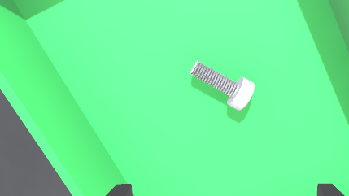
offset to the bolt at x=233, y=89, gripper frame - right: 1 cm, then up: 1 cm, then forward: 9 cm
